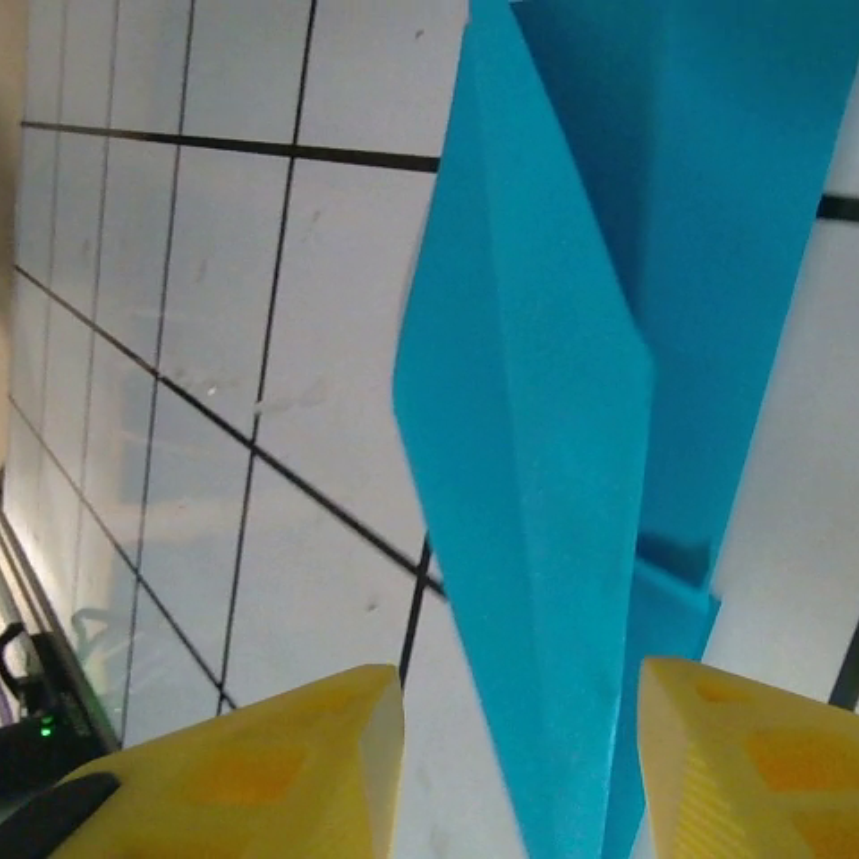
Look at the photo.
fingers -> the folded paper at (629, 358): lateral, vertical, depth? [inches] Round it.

Shift 1 inch to the right, 1 inch up and 2 inches forward.

